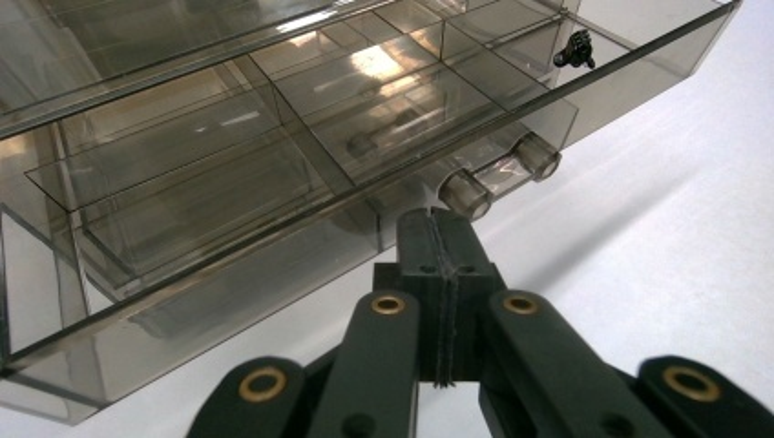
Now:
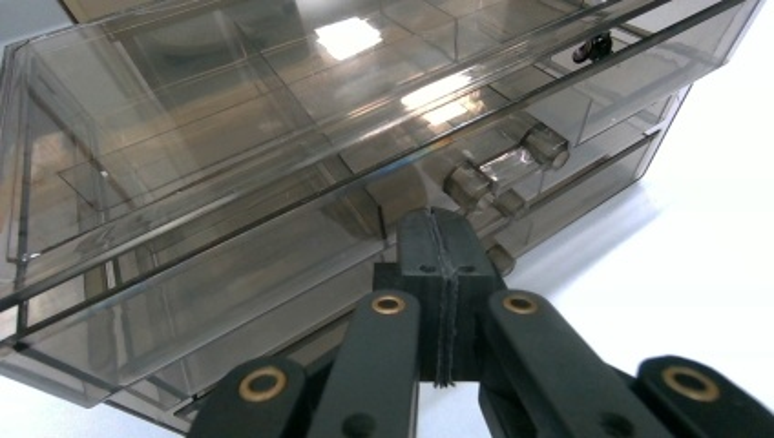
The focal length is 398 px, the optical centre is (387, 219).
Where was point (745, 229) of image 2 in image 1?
[619, 163]
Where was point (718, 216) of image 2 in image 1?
[599, 154]
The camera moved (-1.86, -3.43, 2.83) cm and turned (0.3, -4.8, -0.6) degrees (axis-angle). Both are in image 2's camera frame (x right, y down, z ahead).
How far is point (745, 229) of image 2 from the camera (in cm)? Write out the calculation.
Match in image 1: (619, 163)
Lens distortion: small
Corrected for the turn = (619, 163) rotated by (-0.3, 4.8, 0.6) degrees = (666, 165)
Parallax in x = 666 - 745 = -79 px
Pixels from centre = 666 - 387 = 279 px
Depth = (focal length * move right - pixels from centre * move ahead) / parallax = (398 * (-1.86) - 279 * 2.83) / (-79) = (-740.28 - 789.57) / (-79) = -1529.85 / (-79) = 19.4 cm
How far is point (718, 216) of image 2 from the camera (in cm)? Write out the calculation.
Match in image 1: (599, 154)
Lens distortion: small
Corrected for the turn = (599, 154) rotated by (-0.3, 4.8, 0.6) degrees = (644, 155)
Parallax in x = 644 - 718 = -74 px
Pixels from centre = 644 - 387 = 257 px
Depth = (focal length * move right - pixels from centre * move ahead) / parallax = (398 * (-1.86) - 257 * 2.83) / (-74) = (-740.28 - 727.31) / (-74) = -1467.59 / (-74) = 19.8 cm
